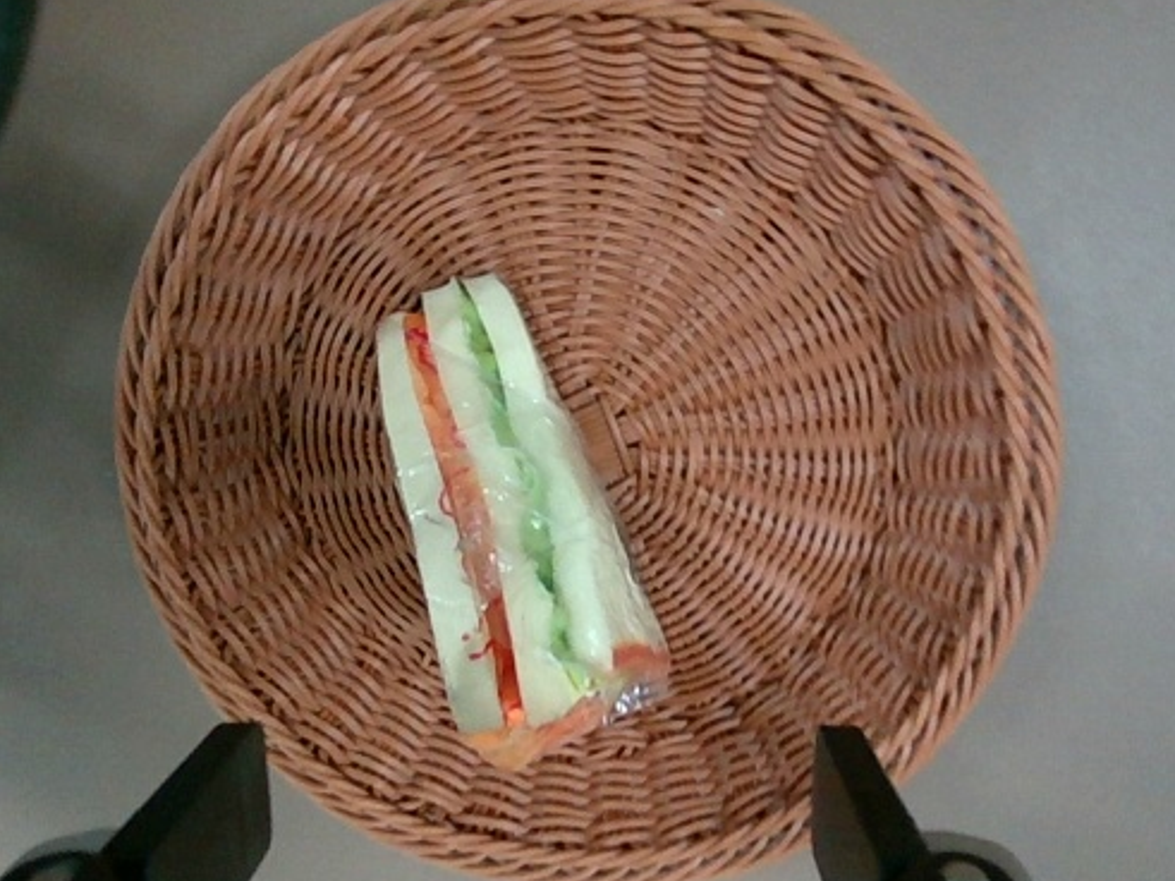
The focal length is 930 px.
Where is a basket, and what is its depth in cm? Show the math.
Position in the image: (766, 274)
Endpoints: (118, 426), (1058, 426)
Size in pixels = 1058 - 118 = 940 px
Physical size ≈ 28.8 cm
Distance from the camera = focal length * physical size / size in pixels = 930 * 28.8 / 940 = 28.5 cm
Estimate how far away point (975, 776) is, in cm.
35.3
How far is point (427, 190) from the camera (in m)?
0.314
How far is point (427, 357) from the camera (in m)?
0.284
